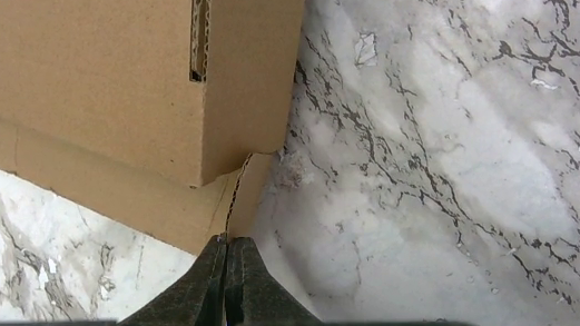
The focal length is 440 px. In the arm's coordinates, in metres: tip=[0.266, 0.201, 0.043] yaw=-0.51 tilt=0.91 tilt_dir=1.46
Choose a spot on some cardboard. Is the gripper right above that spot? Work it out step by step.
Cardboard: at (135, 42)
Going straight down, the gripper lands at: (265, 230)
Offset right in the picture ≈ -0.011 m
Offset up in the picture ≈ 0.060 m
Picture right, in the arm's axes = (cos(yaw), sin(yaw)) = (cos(-0.51), sin(-0.51)) = (0.873, -0.488)
Picture up, in the arm's axes = (-sin(yaw), cos(yaw)) = (0.488, 0.873)
Move = offset right × picture right + offset up × picture up = -0.011 × (0.873, -0.488) + 0.060 × (0.488, 0.873) = (0.020, 0.058) m
Goal = tip + move = (0.266, 0.201) + (0.020, 0.058) = (0.286, 0.259) m
Distance to move = √(0.020² + 0.058²) = 0.061 m
Lined up (within 0.02 m)? 0.061 ≥ 0.02, so no
